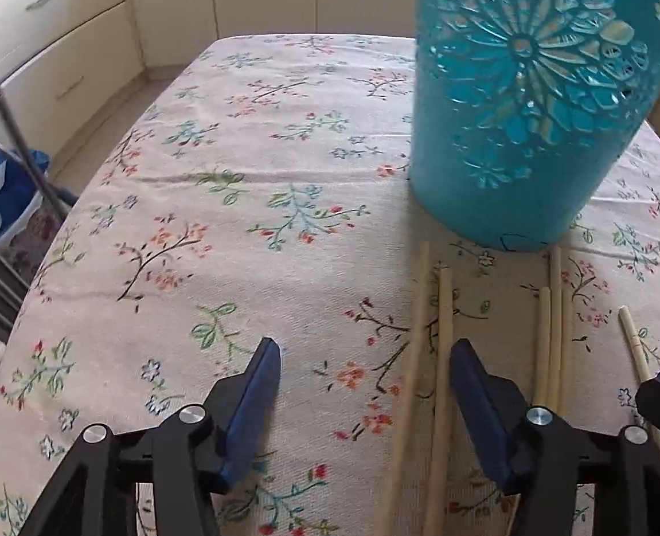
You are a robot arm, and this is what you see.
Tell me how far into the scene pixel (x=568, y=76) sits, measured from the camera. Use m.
0.079 m.
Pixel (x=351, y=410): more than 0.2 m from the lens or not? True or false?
False.
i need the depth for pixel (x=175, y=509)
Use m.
0.051 m.
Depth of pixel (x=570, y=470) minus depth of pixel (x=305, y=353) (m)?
-0.079 m.
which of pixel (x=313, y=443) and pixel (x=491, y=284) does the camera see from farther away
Pixel (x=491, y=284).
